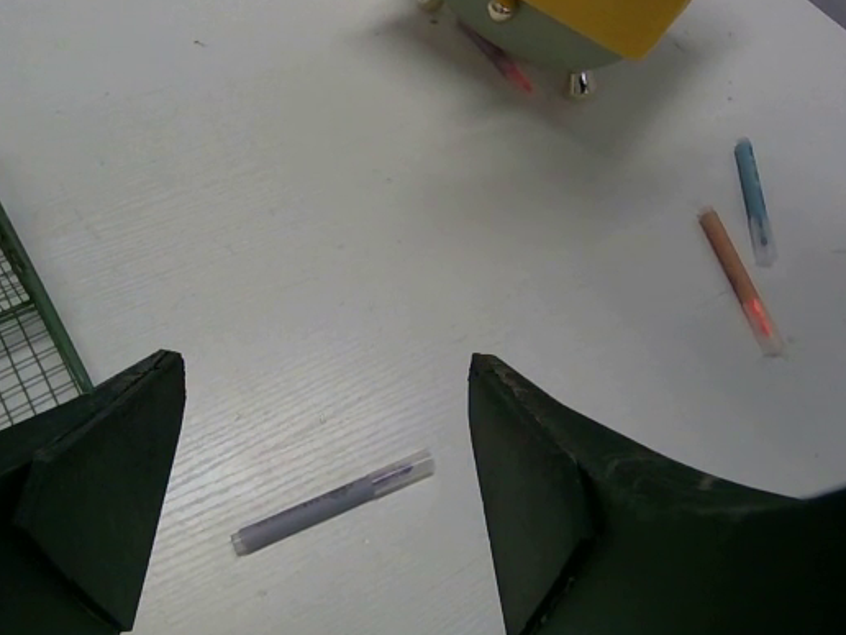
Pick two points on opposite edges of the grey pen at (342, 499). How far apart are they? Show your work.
Real span ~ 11.9 cm
Edge pixels: (233, 546), (432, 461)
Span in pixels = sqrt((432 - 233)**2 + (546 - 461)**2) = 216 px
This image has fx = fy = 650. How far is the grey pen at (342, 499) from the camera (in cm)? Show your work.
Distance from the camera = focal length * real span / span in pixels = 650 * 11.9 / 216 = 35.8 cm
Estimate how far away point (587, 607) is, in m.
0.07
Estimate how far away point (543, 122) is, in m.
0.52
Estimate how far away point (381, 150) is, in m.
0.48
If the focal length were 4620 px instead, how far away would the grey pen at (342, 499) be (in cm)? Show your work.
Distance from the camera = focal length * real span / span in pixels = 4620 * 11.9 / 216 = 254.5 cm
